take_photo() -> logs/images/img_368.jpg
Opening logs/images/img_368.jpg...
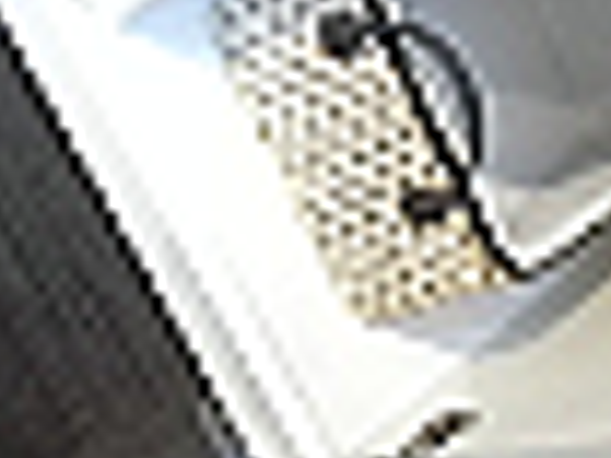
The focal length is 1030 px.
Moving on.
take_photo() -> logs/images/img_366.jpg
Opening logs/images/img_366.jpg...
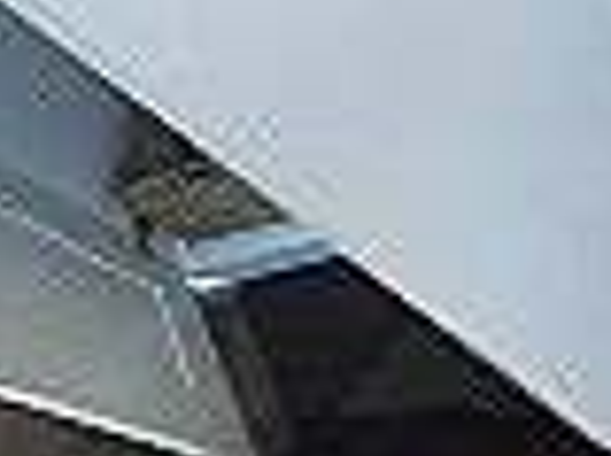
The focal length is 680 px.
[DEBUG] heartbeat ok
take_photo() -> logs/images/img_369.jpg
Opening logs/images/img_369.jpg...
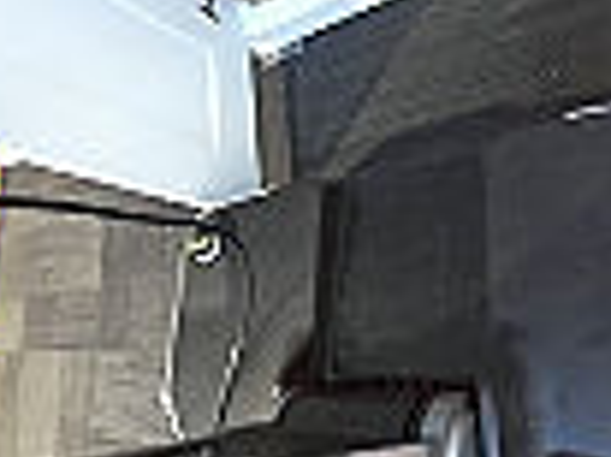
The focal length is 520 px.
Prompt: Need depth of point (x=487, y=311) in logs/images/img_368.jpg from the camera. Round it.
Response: The camera is separated from point (x=487, y=311) in logs/images/img_368.jpg by 94 centimetres.

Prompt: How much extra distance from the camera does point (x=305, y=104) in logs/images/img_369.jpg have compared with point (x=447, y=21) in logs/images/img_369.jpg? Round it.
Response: The depth of point (x=305, y=104) in logs/images/img_369.jpg minus the depth of point (x=447, y=21) in logs/images/img_369.jpg comes out to 15 centimetres.

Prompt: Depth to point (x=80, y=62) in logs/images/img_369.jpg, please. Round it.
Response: The depth of point (x=80, y=62) in logs/images/img_369.jpg is 72 centimetres.

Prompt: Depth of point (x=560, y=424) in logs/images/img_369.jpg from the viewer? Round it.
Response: Relative to the camera, point (x=560, y=424) in logs/images/img_369.jpg sits at a depth of 41 centimetres.

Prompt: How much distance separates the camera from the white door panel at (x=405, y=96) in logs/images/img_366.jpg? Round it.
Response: The camera is separated from the white door panel at (x=405, y=96) in logs/images/img_366.jpg by 33 centimetres.

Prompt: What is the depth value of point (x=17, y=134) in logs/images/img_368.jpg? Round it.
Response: Measured from the camera, point (x=17, y=134) in logs/images/img_368.jpg is 83 centimetres away.

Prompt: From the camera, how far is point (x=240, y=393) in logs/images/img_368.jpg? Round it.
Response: The scene depth at point (x=240, y=393) in logs/images/img_368.jpg is 84 centimetres.

